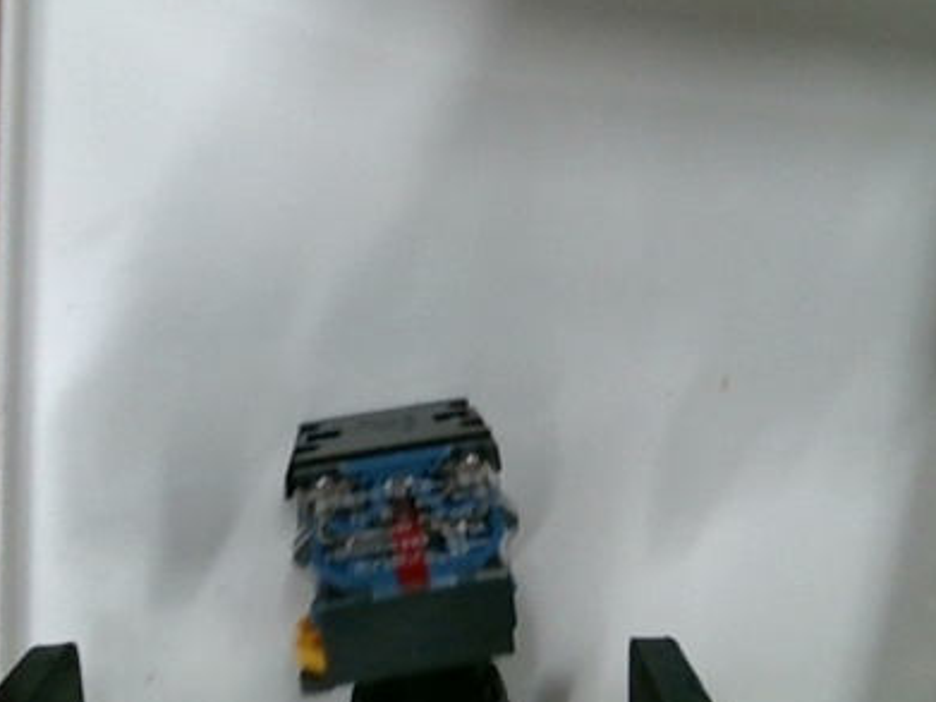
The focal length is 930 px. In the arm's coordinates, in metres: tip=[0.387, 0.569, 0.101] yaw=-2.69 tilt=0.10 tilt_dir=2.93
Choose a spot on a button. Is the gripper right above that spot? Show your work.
Button: pixel (400, 569)
Spot straight below the gripper: (356, 657)
Error right in the picture ≈ 0.008 m
Error up in the picture ≈ 0.021 m
Picture right, in the arm's axes = (cos(yaw), sin(yaw)) = (cos(-2.69), sin(-2.69)) = (-0.900, -0.436)
Picture up, in the arm's axes = (-sin(yaw), cos(yaw)) = (0.436, -0.900)
Move = error right × picture right + error up × picture up = 0.008 × (-0.900, -0.436) + 0.021 × (0.436, -0.900) = (0.002, -0.022) m
Goal = tip + move = (0.387, 0.569) + (0.002, -0.022) = (0.389, 0.547) m
Length of the move = √(0.002² + (-0.022)²) = 0.022 m
Lined up (within 0.02 m)? 0.022 ≥ 0.02, so no
